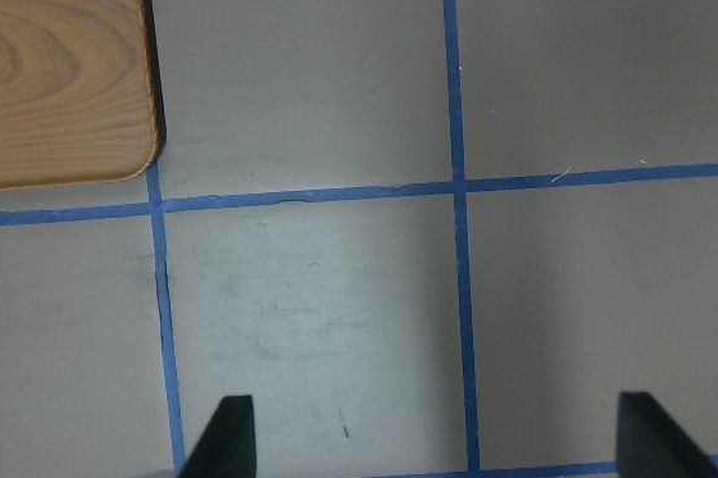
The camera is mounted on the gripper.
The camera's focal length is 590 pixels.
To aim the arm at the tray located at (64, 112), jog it 265 mm left and 89 mm up.
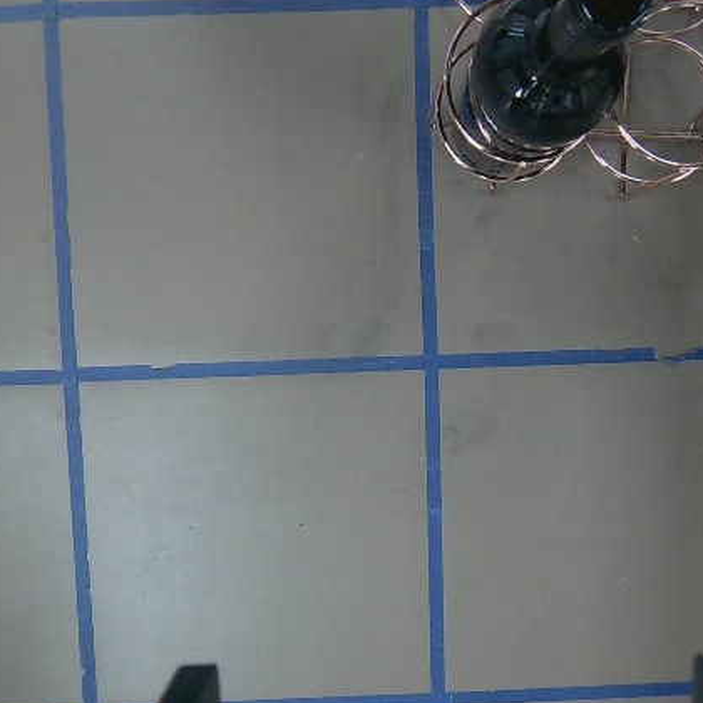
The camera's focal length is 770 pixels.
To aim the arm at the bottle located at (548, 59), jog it 53 mm right and 183 mm up.
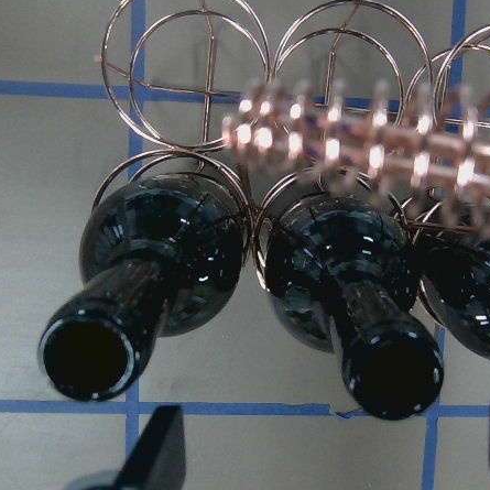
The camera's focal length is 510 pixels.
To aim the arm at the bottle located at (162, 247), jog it 62 mm left and 48 mm up.
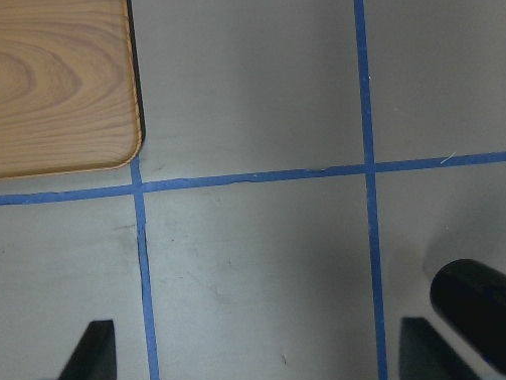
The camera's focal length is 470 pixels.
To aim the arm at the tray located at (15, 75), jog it 222 mm left and 113 mm up.
